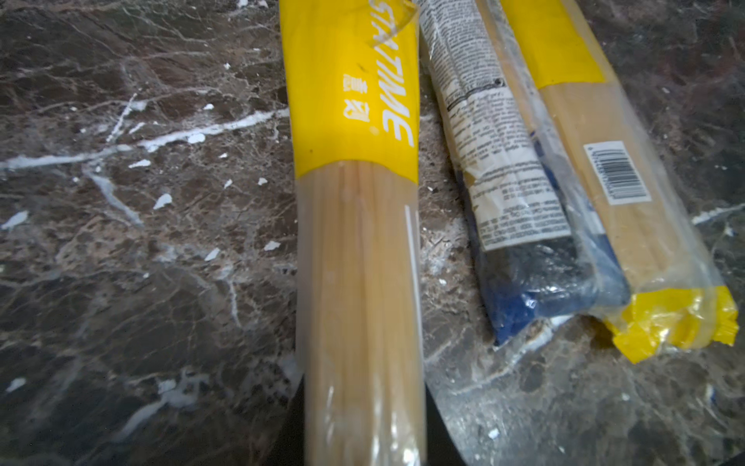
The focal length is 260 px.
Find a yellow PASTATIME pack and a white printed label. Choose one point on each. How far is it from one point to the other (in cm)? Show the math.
Yellow PASTATIME pack: at (350, 49), depth: about 10.7 cm
White printed label: at (624, 188), depth: about 14.9 cm
Gap across the image: about 16.1 cm
Depth gap = 14.9 - 10.7 = 4.2 cm
Total distance = sqrt(gap across the image^2 + depth gap^2) = sqrt(16.1^2 + 4.2^2) = 16.6 cm
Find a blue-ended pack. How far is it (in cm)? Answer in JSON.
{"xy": [544, 258], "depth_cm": 11.6}
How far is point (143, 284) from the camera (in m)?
0.112
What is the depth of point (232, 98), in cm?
15.3
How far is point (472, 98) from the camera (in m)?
0.150
